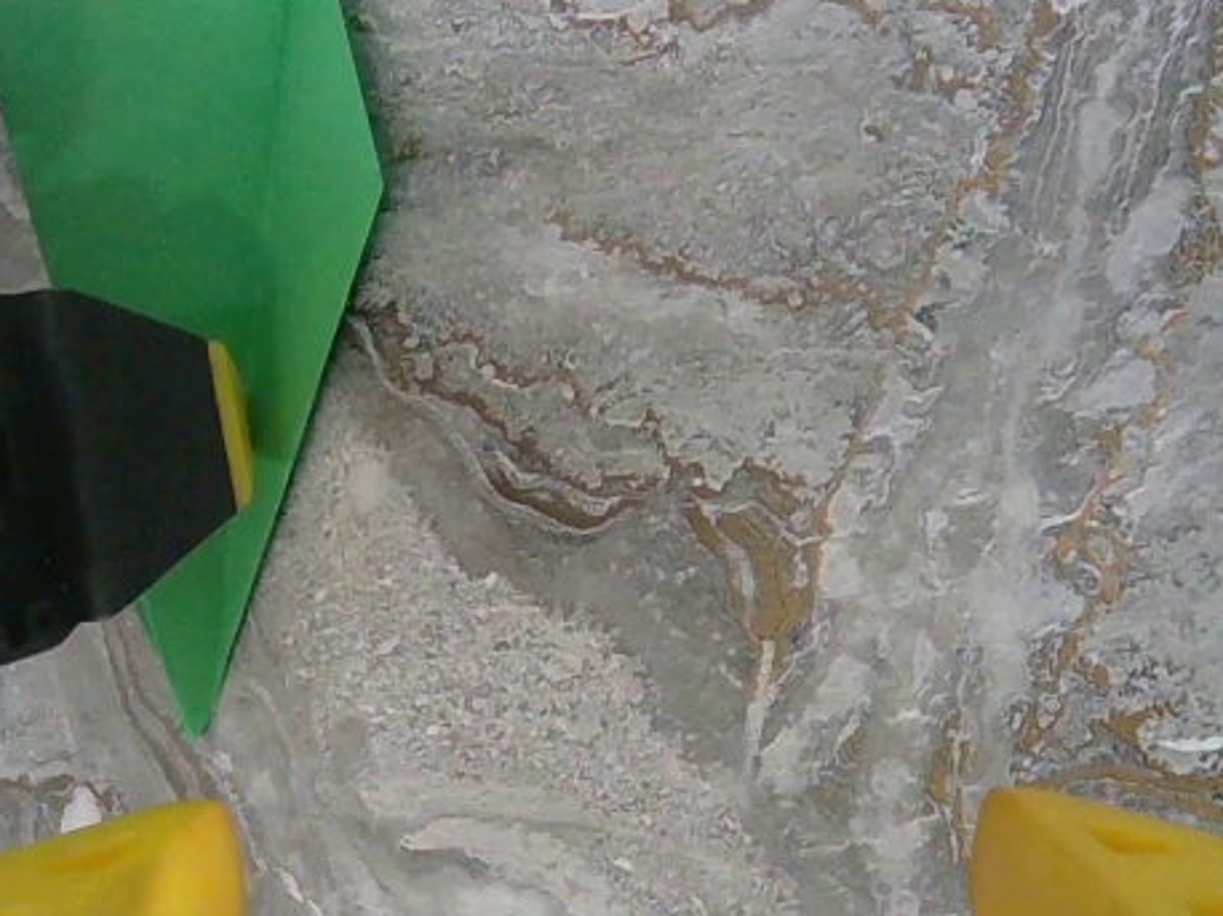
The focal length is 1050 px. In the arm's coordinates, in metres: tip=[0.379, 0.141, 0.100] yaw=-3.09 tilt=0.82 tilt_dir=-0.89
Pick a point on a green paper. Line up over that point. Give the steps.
Green paper: pixel (156, 4)
Spot straight below the gripper: (890, 763)
Offset right in the image: about -0.140 m
Offset up in the image: about 0.161 m
Image right, in the arm's axes = (cos(yaw), sin(yaw)) = (cos(-3.09), sin(-3.09)) = (-0.999, -0.052)
Image up, in the arm's axes = (-sin(yaw), cos(yaw)) = (0.052, -0.999)
Move = offset right * image right + offset up * image up = -0.140 * (-0.999, -0.052) + 0.161 * (0.052, -0.999) = (0.148, -0.154) m
Target = tip + move = (0.379, 0.141) + (0.148, -0.154) = (0.527, -0.013) m
Distance to move = sqrt(0.148^2 + (-0.154)^2) = 0.214 m
Lined up before the move (within 0.02 m)? 0.214 >= 0.02, so no
